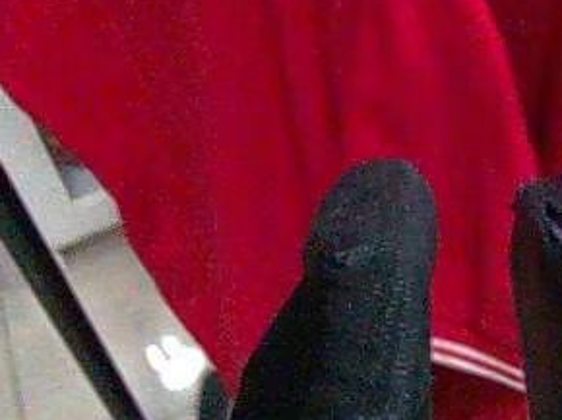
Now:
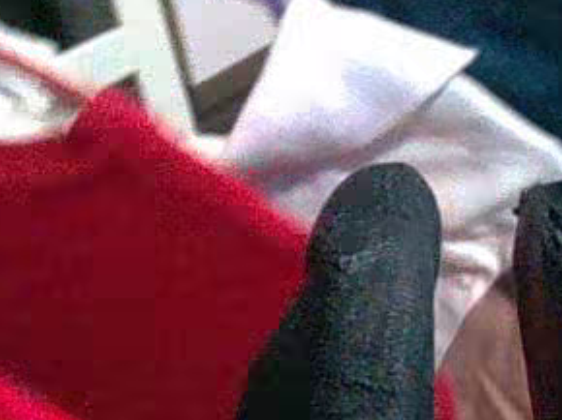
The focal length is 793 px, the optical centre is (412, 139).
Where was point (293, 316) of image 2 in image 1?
on the gripper
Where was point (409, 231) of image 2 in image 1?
on the gripper
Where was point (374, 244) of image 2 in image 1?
on the gripper
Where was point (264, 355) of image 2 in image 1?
on the gripper
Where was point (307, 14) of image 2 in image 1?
out of view
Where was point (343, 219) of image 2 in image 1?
on the gripper
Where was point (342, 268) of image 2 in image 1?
on the gripper
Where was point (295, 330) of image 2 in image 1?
on the gripper
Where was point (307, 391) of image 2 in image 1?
on the gripper
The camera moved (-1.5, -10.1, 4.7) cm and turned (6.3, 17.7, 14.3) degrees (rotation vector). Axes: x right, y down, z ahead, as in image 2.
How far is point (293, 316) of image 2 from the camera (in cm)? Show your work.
Same point in image 1: it moves with the camera, so can't triangulate
Estimated depth ≈ 7.0 cm
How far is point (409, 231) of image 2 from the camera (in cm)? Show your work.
Same point in image 1: it moves with the camera, so can't triangulate
Estimated depth ≈ 8.2 cm
